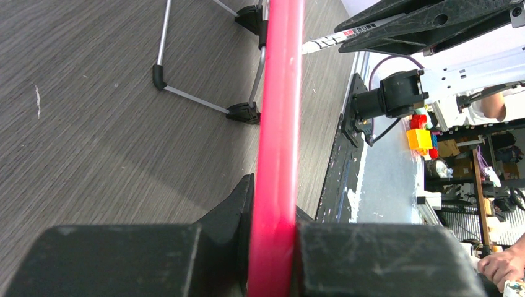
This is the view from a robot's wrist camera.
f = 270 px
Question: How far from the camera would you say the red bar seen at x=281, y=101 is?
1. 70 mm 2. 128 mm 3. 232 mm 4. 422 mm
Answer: 1. 70 mm

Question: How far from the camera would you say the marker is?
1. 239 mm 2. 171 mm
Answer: 1. 239 mm

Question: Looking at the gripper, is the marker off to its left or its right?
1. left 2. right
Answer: 2. right

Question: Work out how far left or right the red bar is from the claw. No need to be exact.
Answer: 7 mm right.

